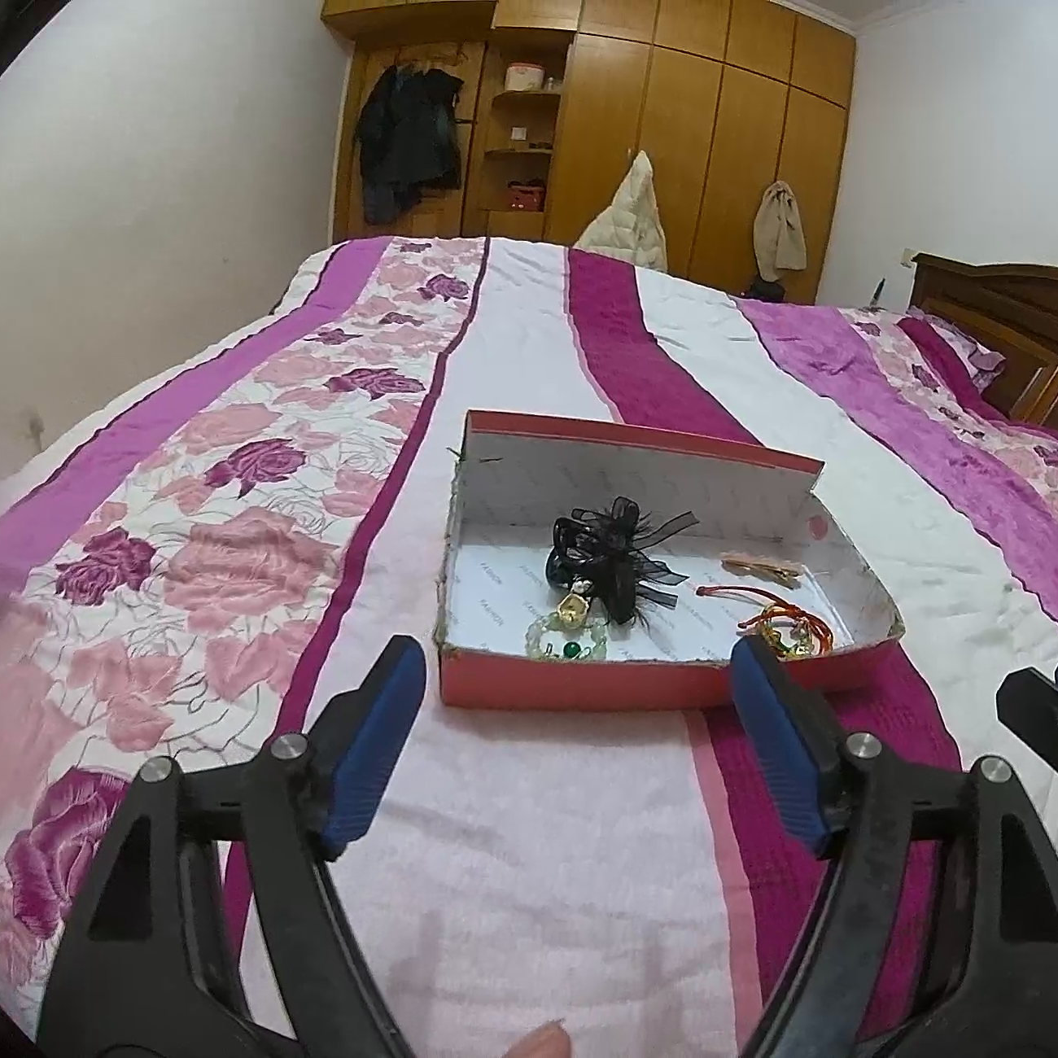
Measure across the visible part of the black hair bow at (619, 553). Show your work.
Real size ≈ 7.1 cm
Opposite edges: (607, 610), (632, 500)
Size in the image = √((632 − 607)² + (610 − 500)²) = 113 px
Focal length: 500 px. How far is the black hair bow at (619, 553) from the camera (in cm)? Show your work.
Distance = focal length × real size ÷ size in the image = 500 × 7.1 ÷ 113 = 31.4 cm
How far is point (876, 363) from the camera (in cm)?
115.3
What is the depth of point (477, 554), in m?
0.328
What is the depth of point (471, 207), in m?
2.542
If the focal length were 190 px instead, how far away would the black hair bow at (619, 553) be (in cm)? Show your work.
Distance = focal length × real size ÷ size in the image = 190 × 7.1 ÷ 113 = 11.9 cm
